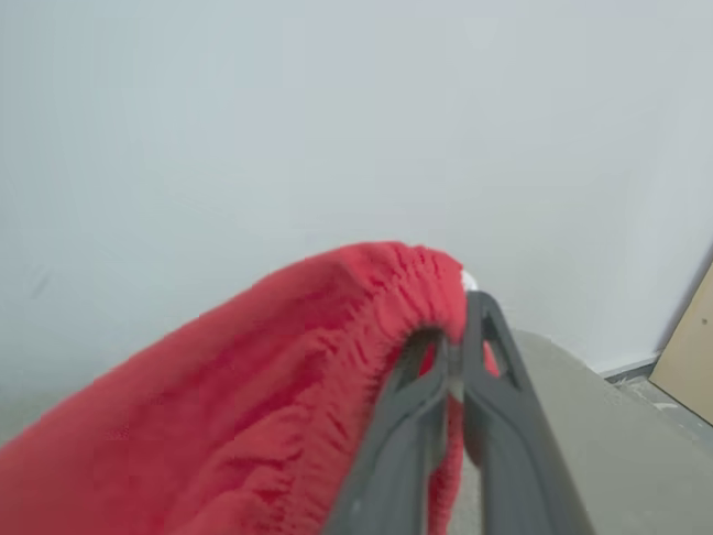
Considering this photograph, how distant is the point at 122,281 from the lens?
1.670 ft

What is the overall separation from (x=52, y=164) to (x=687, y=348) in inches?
50.42

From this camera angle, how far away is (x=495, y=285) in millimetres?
783

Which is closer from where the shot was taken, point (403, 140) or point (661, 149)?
point (403, 140)

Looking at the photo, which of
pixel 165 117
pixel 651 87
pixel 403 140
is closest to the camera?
pixel 165 117

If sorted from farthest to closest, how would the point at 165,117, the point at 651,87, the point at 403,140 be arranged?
the point at 651,87, the point at 403,140, the point at 165,117

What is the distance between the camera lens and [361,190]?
597 mm

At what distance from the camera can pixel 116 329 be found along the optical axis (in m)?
0.53

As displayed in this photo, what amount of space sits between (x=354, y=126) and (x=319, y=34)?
0.303 ft

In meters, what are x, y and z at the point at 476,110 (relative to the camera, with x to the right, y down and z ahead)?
(0.145, -0.185, 0.630)

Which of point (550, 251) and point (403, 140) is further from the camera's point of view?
point (550, 251)

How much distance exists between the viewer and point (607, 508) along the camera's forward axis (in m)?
0.38

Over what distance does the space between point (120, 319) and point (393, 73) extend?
0.35m

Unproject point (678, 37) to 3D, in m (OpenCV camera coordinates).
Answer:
(0.487, -0.351, 0.755)

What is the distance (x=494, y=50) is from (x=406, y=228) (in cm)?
22.7

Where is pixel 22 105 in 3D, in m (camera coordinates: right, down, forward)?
(-0.230, -0.113, 0.420)

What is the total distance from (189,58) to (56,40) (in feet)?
0.29

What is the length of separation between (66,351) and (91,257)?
0.09 meters

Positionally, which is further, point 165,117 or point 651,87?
point 651,87

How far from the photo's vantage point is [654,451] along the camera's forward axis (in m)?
0.48

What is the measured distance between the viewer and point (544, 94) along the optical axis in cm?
67.2

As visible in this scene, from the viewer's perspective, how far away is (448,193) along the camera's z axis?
0.66 m

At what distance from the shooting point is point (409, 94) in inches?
22.65
